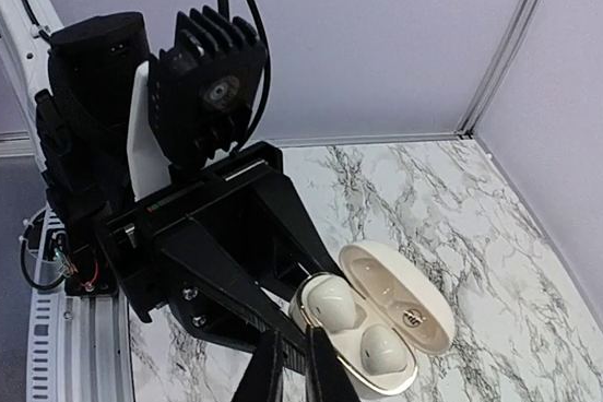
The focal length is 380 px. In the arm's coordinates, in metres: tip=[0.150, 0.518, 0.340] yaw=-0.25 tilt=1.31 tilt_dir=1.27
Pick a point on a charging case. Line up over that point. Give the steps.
Charging case: at (393, 295)
Spot straight below the gripper: below the image
Error right in the image ≈ 0.038 m
Error up in the image ≈ 0.023 m
Image right, in the arm's axes = (cos(yaw), sin(yaw)) = (cos(-0.25), sin(-0.25)) = (0.969, -0.247)
Image up, in the arm's axes = (-sin(yaw), cos(yaw)) = (0.247, 0.969)
Move = error right · image right + error up · image up = 0.038 · (0.969, -0.247) + 0.023 · (0.247, 0.969) = (0.043, 0.013) m
Goal = tip + move = (0.150, 0.518) + (0.043, 0.013) = (0.193, 0.531) m
Distance to move = √(0.043² + 0.013²) = 0.045 m
Already lined up (within 0.02 m)? 0.045 ≥ 0.02, so no
